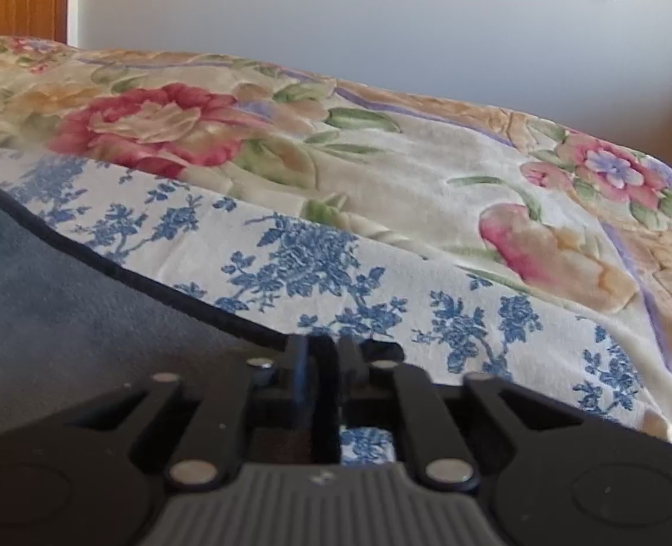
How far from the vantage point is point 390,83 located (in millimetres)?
1316

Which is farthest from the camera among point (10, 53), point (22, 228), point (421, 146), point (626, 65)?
point (626, 65)

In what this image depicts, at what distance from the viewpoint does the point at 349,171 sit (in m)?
0.420

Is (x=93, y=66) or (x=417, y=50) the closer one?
(x=93, y=66)

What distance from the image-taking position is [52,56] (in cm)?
64.5

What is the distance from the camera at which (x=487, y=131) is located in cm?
56.3

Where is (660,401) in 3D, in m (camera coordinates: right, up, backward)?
(0.216, -0.090, -0.221)

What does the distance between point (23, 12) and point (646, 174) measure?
1.979 meters

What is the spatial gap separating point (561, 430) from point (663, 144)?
1.605 m

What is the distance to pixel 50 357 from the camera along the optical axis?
0.161 metres

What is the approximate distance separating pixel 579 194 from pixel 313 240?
39.8 cm

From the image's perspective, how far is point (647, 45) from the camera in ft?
3.240

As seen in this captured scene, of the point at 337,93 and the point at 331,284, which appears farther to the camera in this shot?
the point at 337,93

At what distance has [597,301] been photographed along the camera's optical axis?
0.305m

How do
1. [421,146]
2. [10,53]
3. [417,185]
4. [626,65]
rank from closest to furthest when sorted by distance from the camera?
[417,185], [421,146], [10,53], [626,65]

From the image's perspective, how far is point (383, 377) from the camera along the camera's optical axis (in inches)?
3.73

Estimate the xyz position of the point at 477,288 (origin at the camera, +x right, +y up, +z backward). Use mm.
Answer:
(89, -11, -263)

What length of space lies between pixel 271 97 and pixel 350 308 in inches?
16.83

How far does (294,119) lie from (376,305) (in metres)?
0.360

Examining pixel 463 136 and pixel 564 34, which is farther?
pixel 564 34

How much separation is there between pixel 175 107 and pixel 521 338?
485mm

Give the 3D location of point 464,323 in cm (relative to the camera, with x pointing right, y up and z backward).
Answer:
(7.4, -3.0, -24.3)

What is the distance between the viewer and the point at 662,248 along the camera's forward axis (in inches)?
16.39
